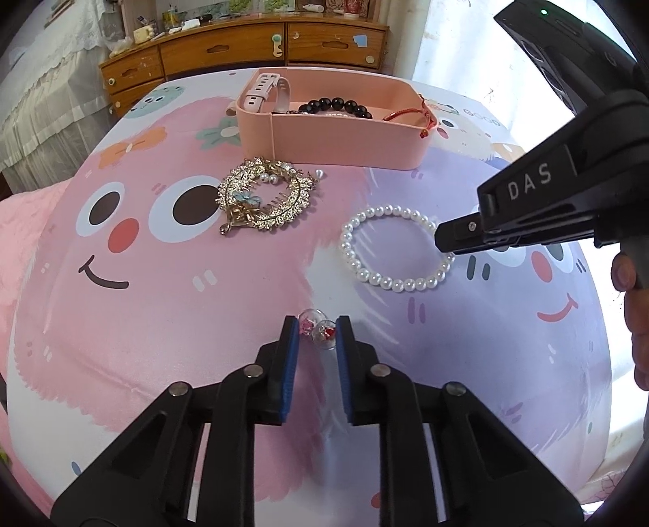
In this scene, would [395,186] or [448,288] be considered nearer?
[448,288]

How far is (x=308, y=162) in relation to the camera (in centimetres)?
20.0

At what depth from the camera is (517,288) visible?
5.96 inches

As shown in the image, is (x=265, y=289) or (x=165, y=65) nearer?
(x=265, y=289)

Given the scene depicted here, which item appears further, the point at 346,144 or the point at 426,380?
the point at 346,144

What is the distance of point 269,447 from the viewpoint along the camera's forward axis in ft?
0.321

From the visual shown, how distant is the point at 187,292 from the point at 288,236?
0.076m

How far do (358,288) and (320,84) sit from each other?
24.0cm

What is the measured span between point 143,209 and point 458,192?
0.281 meters

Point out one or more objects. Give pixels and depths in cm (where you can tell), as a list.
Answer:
- pink tray [345, 138]: 18.0 cm
- gold hair comb [264, 195]: 18.1 cm
- wooden dresser [243, 49]: 62.6 cm
- white pearl bracelet [396, 247]

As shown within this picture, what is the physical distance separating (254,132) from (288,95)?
0.087 meters

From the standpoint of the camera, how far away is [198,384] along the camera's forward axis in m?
0.112

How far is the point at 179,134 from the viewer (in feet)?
0.754

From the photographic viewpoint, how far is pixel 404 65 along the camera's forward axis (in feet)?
1.712

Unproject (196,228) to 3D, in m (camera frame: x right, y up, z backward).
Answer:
(-0.087, 0.019, -0.164)

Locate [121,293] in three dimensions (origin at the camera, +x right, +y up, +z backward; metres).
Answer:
(-0.138, -0.027, -0.134)

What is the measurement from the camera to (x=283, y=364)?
8.1 centimetres

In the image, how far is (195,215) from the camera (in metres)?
0.170
